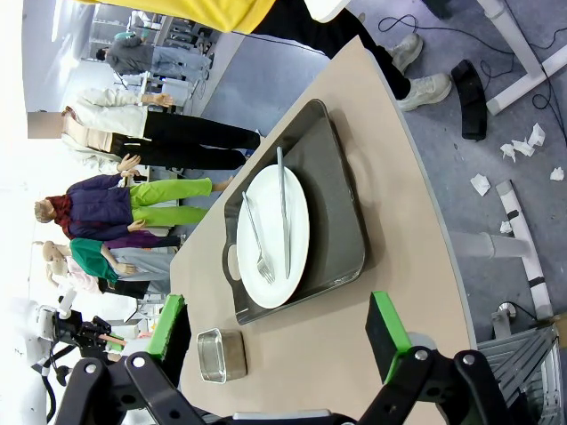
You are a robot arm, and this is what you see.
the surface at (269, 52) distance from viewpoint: 2.64m.
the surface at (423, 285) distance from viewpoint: 0.33m.
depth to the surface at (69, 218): 2.29m.
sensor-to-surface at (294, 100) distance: 2.22m.
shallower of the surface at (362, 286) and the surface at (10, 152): The surface at (362, 286).
